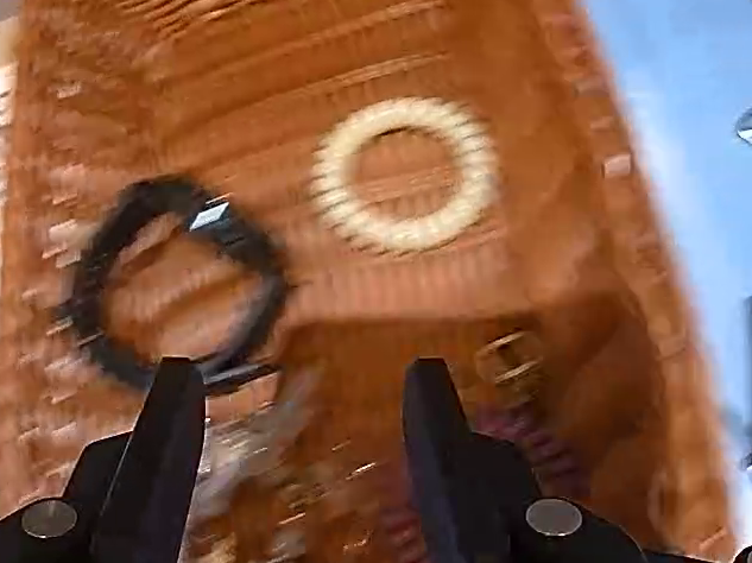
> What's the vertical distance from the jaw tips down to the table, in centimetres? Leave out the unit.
10.0
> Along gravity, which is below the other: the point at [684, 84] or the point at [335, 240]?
point at [684, 84]
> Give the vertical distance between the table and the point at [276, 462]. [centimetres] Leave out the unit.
2.5
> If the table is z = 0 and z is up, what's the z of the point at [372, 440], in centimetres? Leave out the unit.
1.9
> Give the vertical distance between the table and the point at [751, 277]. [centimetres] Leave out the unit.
0.0
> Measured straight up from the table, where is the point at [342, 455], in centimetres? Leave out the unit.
2.0
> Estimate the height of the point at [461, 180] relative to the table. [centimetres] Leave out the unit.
2.1
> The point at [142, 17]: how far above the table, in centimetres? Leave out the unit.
2.9
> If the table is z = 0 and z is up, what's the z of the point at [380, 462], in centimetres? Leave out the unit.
1.8
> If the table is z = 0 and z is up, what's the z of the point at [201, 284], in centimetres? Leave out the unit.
2.0
